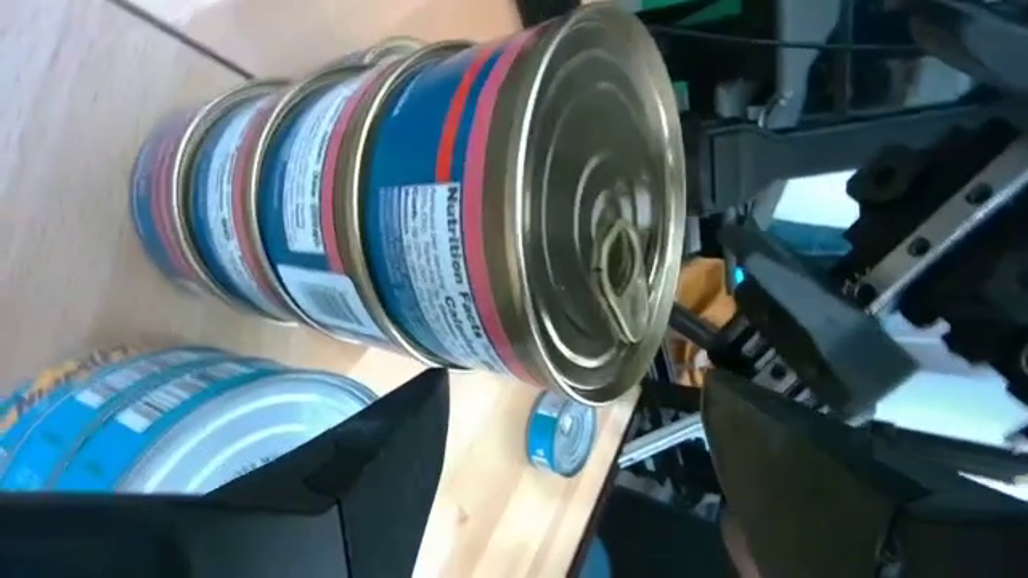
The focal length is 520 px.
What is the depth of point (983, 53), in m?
0.102
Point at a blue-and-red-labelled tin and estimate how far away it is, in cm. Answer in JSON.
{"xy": [516, 215], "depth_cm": 9.4}
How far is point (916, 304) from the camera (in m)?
0.169
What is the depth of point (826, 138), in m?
0.437
